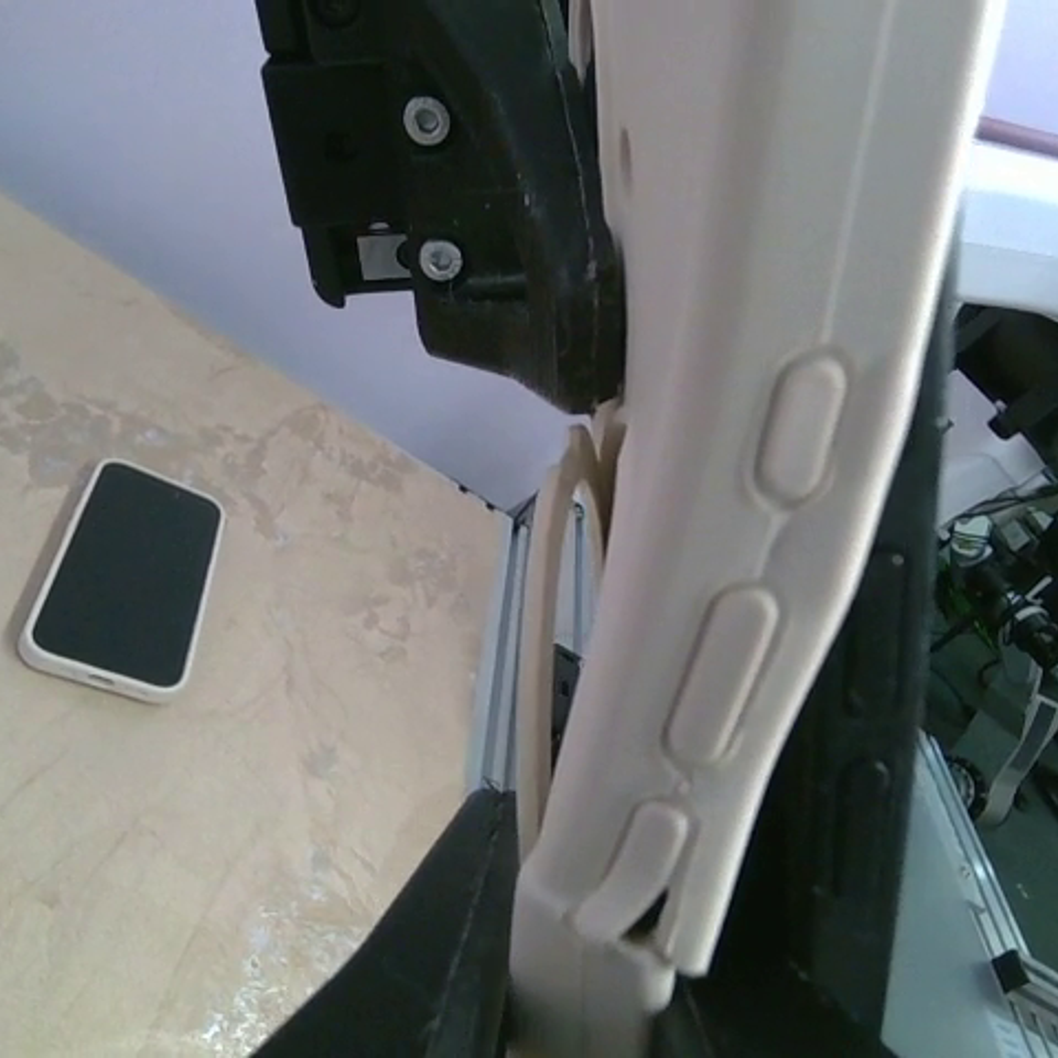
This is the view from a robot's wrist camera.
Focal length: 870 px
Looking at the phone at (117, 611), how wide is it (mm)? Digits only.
73

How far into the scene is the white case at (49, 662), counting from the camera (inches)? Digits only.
15.1

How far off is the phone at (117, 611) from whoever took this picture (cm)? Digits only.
42.2

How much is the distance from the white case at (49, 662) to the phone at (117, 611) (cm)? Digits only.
4.4

